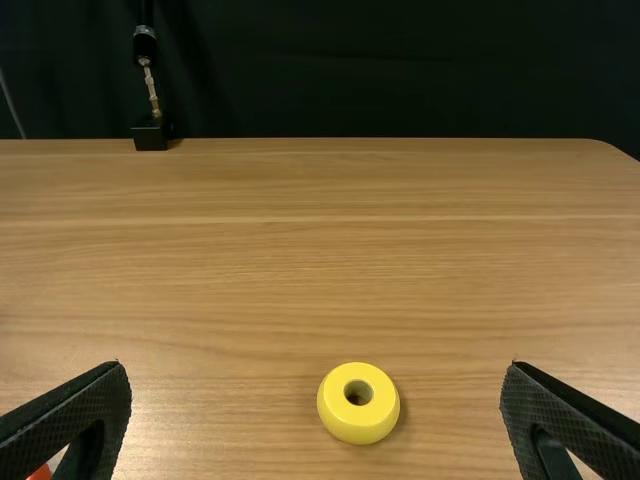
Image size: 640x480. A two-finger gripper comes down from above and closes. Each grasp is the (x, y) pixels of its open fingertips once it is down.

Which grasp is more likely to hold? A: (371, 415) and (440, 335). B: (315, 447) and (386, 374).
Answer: B

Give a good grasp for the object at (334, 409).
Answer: [[302, 400], [415, 421]]

